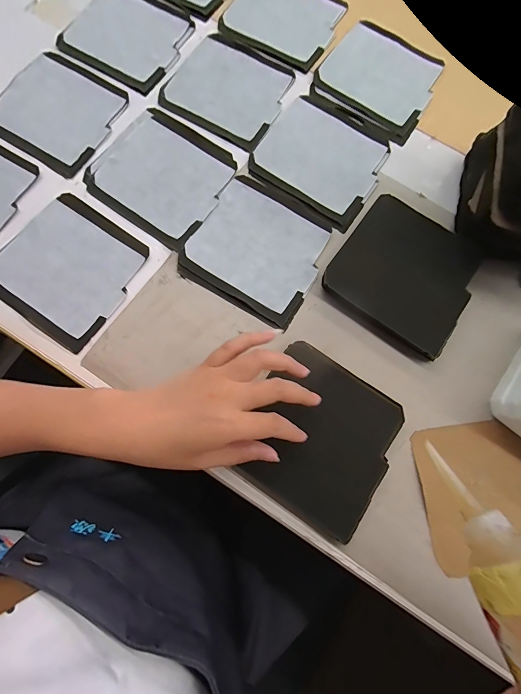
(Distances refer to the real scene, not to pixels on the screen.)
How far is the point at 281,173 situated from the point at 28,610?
0.435 meters

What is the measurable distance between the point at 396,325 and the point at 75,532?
0.335 metres

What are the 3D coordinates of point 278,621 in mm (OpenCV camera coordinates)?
(22, 340, 436)

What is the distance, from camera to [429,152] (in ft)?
1.368

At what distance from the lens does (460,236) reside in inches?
14.79

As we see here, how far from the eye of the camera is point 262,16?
1.485 ft

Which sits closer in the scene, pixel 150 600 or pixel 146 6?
pixel 150 600

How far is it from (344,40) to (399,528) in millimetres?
568

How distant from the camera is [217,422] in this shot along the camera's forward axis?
0.253 meters

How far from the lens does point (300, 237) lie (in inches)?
15.12

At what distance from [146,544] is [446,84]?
0.604 m

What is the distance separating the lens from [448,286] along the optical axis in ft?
1.206

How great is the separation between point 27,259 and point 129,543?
292mm

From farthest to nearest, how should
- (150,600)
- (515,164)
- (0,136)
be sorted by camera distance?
(0,136), (515,164), (150,600)

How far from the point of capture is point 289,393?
28.3 centimetres

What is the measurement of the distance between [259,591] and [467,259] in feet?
1.507

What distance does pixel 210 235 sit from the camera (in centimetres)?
38.0

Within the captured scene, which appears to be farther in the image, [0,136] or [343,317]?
[0,136]

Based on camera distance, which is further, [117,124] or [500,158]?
[117,124]

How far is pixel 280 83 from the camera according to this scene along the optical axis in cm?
43.1

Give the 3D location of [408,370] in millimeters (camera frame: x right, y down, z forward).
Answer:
(150, 24, 357)

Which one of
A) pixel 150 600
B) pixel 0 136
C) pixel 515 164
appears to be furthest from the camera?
pixel 0 136

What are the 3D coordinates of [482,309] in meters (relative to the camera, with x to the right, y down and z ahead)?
(0.233, -0.039, 0.371)
